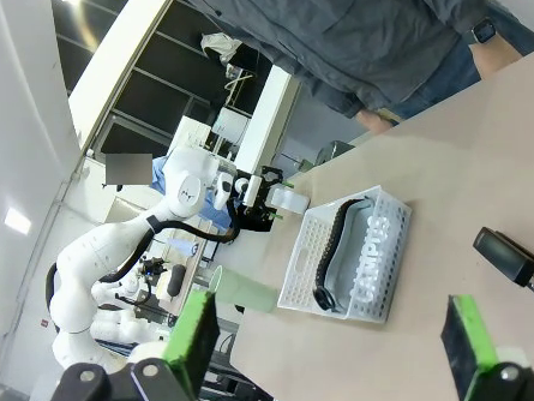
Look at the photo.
Turned a quarter turn clockwise, would the cup sit above the stapler in the picture? yes
To move the stapler onto the spot of the cup by the shortest path, which way does it go in the image, right or left? left
If depth keying removed only the more distant of the cup and the stapler, would the stapler disappear from the picture? no
